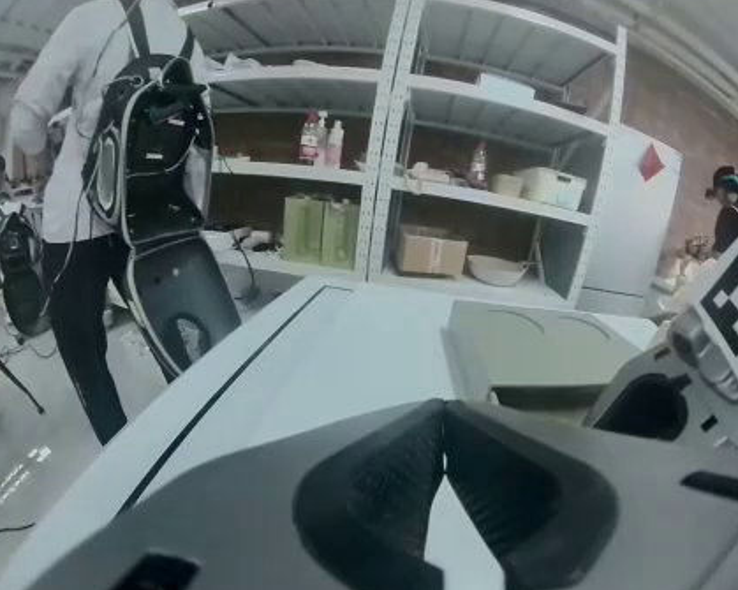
Does the spot at x=347, y=143 appear closer to the camera than the spot at x=654, y=185 in this picture? Reply YES or NO. Answer: NO
From where this photo was taken, how far away is the spot at x=536, y=178? Answer: The camera sees the spot at x=536, y=178 at a depth of 0.892 m.
Please report the distance between the lens and the spot at x=613, y=266. Answer: The spot at x=613, y=266 has a depth from the camera of 0.972 m.
distance camera the spot at x=444, y=235 Answer: Measured from the camera, the spot at x=444, y=235 is 1.297 m away.
What distance is the spot at x=643, y=303 from the camera at? Answer: From the look of it, the spot at x=643, y=303 is 0.993 m from the camera.
